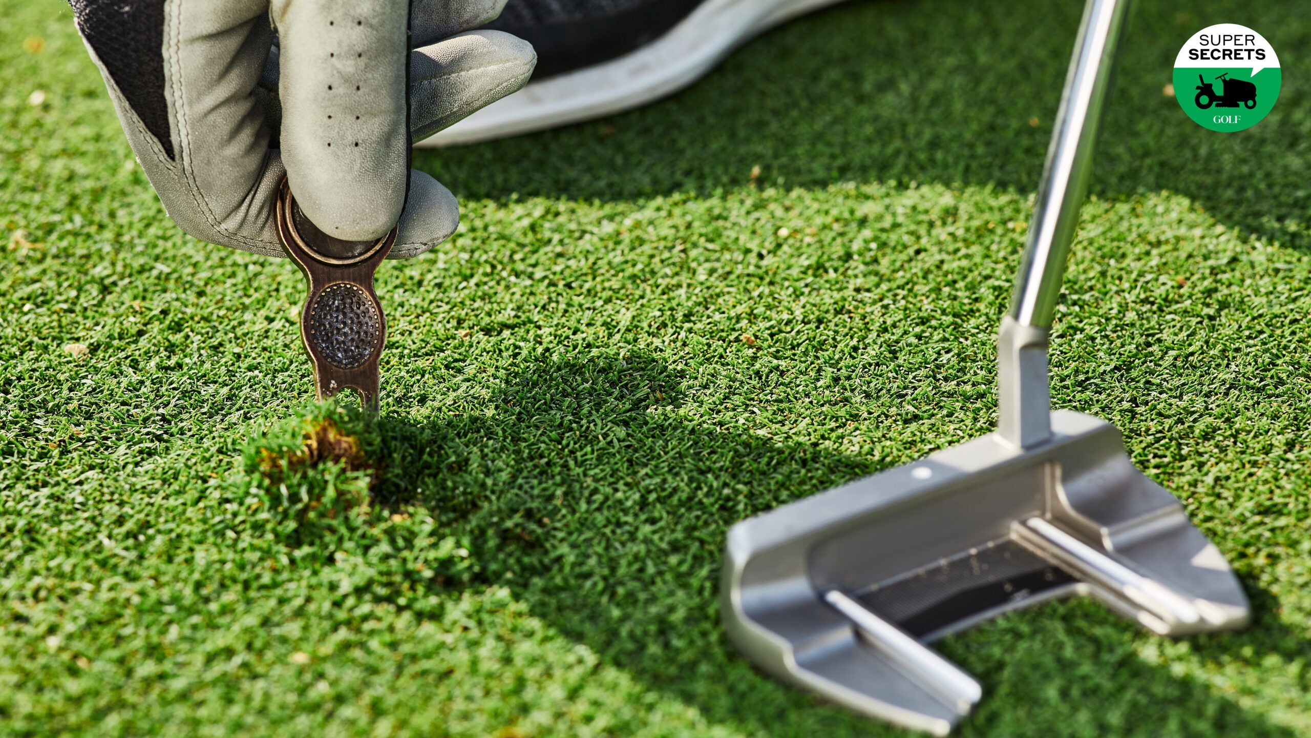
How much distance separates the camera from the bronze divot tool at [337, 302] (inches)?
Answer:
14.7 inches
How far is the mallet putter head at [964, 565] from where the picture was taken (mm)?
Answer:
342 millimetres
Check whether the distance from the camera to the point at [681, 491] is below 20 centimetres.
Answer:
no
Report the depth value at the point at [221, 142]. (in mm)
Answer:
354 millimetres
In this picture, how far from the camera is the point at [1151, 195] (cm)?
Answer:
49.0 centimetres
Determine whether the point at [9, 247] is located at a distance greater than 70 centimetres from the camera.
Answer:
no
